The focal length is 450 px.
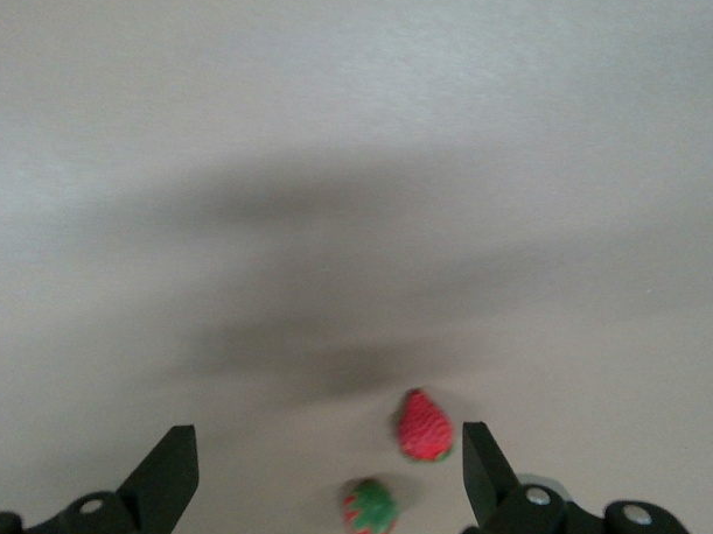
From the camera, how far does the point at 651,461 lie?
0.889 feet

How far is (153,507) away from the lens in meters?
0.12

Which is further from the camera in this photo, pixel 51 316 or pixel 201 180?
pixel 51 316

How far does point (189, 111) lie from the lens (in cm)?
21.3

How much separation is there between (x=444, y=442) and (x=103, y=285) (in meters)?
0.20

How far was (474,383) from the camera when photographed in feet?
0.84

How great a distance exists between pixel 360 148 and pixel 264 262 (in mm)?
76

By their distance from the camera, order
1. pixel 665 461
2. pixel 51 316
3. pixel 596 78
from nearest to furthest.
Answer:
pixel 596 78, pixel 51 316, pixel 665 461

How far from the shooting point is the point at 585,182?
0.722ft

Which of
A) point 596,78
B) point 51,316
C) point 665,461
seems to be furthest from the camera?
point 665,461

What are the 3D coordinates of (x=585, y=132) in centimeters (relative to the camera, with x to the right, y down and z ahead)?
(10.9, -6.4, 21.3)

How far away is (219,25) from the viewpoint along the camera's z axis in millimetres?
202

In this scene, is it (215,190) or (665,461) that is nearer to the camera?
(215,190)

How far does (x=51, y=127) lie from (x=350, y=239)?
0.15 metres

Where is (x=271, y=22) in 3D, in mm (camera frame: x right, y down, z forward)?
(-38, -110, 201)

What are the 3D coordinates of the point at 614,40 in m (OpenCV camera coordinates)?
(0.117, -0.103, 0.201)

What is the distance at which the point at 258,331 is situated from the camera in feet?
0.81

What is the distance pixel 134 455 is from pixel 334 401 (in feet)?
0.42

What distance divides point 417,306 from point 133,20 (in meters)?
0.19

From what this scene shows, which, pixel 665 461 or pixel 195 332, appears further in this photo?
pixel 665 461

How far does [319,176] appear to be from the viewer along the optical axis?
0.726ft

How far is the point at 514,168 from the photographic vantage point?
219 mm

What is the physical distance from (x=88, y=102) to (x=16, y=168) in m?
0.05
